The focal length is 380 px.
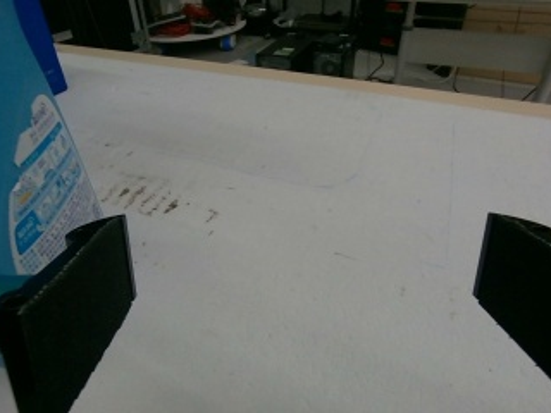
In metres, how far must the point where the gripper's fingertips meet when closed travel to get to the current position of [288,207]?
0.162

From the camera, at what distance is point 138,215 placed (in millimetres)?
268

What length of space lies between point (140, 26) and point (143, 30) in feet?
0.134

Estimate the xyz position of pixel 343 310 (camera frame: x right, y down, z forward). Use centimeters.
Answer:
(3.7, 5.7, 20.5)

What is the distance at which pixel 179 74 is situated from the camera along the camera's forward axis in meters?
0.499

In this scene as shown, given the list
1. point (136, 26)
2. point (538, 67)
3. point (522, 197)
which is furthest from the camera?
point (136, 26)

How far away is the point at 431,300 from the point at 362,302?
0.038 meters

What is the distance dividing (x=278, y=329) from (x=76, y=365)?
136mm

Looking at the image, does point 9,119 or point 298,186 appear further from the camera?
point 298,186

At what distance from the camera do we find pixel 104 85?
0.473 m

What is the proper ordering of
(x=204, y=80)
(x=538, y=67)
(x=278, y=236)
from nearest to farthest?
(x=278, y=236) < (x=204, y=80) < (x=538, y=67)

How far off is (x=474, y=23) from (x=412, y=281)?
2.430 metres

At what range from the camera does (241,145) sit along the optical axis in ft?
1.140

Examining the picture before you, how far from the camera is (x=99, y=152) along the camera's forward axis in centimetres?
34.0

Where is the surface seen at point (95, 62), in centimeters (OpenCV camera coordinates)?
(-26.8, -21.5, 54.6)

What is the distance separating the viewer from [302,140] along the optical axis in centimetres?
35.4

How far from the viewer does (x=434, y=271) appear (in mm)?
228

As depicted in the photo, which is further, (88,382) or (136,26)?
(136,26)

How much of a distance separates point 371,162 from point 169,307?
20.5 cm

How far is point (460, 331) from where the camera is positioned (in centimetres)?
19.6

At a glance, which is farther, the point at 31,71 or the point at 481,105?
the point at 481,105

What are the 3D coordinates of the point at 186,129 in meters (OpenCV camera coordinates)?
(-0.089, -0.077, 0.373)

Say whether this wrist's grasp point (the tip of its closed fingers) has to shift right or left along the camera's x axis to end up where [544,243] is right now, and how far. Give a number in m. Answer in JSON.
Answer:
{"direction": "right", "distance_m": 0.050}

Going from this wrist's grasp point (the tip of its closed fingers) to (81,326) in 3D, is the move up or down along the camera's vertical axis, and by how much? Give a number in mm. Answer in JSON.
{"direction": "down", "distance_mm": 17}

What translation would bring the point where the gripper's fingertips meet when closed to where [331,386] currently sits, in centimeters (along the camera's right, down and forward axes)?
(2.1, 7.7, 6.0)

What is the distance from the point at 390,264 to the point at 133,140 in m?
0.262

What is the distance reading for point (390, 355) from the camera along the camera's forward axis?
185 millimetres
